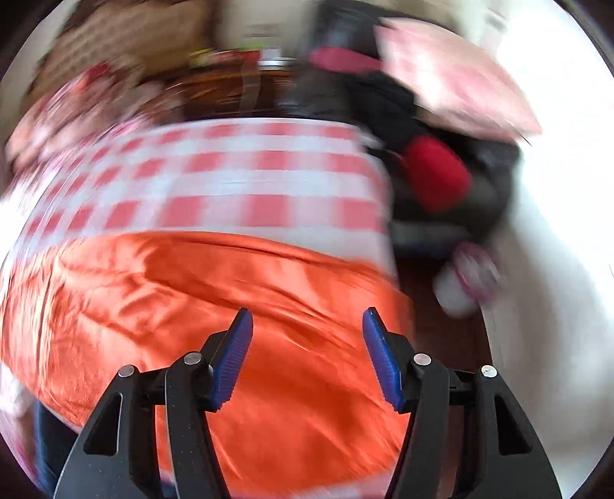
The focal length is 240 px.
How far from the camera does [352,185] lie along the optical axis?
12.84 inches

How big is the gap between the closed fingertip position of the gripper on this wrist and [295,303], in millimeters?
67

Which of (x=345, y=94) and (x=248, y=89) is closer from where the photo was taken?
(x=345, y=94)

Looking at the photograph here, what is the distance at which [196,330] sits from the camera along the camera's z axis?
169mm

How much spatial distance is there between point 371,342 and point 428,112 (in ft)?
2.472

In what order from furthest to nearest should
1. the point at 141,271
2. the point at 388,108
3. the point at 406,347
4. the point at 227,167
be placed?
the point at 388,108 > the point at 227,167 > the point at 141,271 > the point at 406,347

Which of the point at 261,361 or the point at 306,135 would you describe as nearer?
the point at 261,361

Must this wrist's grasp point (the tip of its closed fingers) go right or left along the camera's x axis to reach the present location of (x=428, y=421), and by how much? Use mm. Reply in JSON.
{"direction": "right", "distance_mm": 30}

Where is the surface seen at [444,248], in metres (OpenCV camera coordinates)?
(0.545, -0.019, 0.846)

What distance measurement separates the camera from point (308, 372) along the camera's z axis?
0.536 ft

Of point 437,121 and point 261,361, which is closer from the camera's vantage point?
point 261,361

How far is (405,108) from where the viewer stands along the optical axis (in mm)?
565

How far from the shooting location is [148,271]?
0.632 ft

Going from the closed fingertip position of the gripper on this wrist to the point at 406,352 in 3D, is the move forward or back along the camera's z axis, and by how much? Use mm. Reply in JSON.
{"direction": "back", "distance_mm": 49}

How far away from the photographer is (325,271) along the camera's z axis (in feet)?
0.696

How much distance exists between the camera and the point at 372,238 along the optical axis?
27.3cm

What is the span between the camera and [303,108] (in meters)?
0.569

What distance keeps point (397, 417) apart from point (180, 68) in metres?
1.749

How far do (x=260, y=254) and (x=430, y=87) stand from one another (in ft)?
2.296

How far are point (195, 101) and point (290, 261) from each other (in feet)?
3.620

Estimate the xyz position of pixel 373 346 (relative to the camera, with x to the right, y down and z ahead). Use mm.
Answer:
(27, 40, 93)

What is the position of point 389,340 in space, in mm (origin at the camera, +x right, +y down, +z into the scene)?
(32, 35, 87)

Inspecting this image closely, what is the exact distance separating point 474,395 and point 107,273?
1.044 ft

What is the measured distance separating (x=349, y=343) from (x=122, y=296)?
8.70 inches

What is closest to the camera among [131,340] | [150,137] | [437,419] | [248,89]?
[437,419]

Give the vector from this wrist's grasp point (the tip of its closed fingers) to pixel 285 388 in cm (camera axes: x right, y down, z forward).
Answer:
(-1.9, 6.4, 2.6)

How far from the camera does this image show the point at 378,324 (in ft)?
0.322
